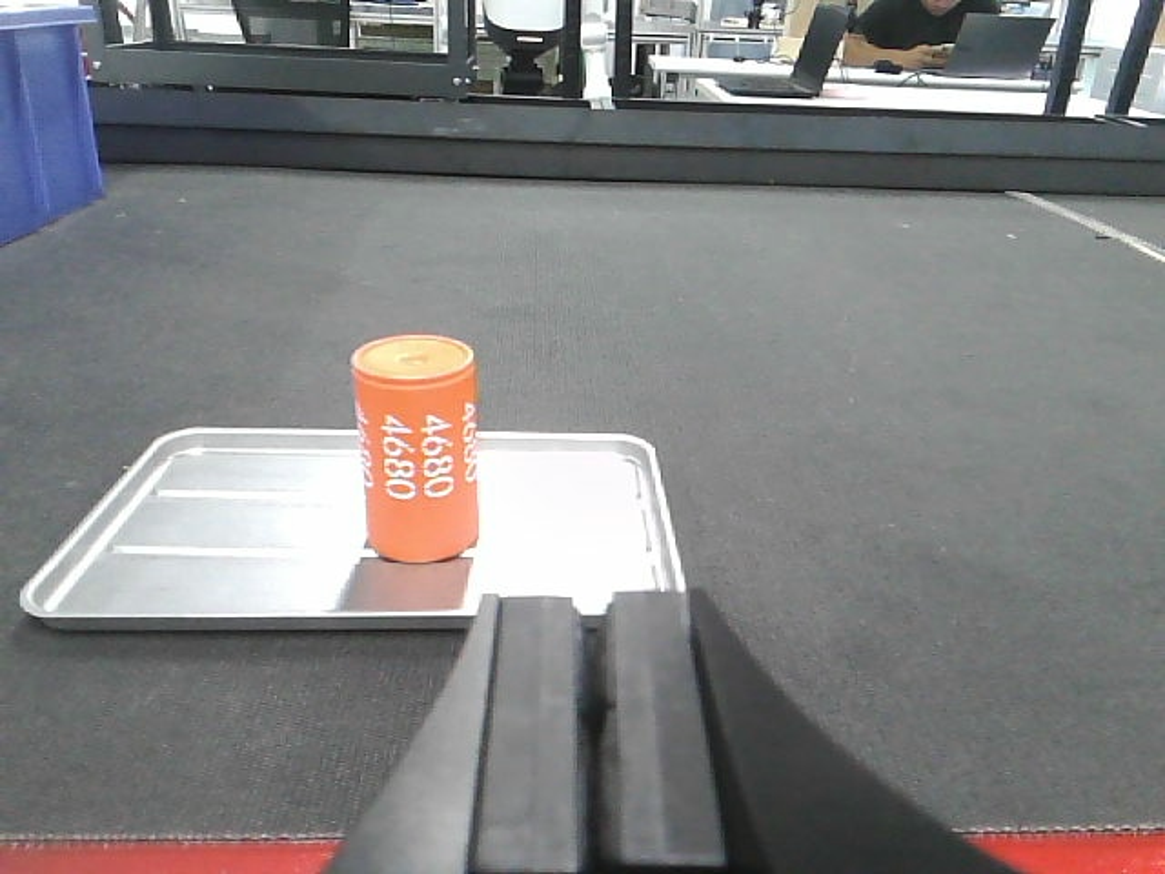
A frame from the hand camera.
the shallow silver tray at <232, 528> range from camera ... 37.6 cm
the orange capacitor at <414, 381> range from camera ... 32.9 cm
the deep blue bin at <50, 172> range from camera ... 77.8 cm
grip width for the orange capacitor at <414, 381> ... 4.4 cm
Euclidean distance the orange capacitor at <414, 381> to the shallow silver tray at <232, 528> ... 11.3 cm
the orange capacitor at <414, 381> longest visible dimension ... 9.0 cm
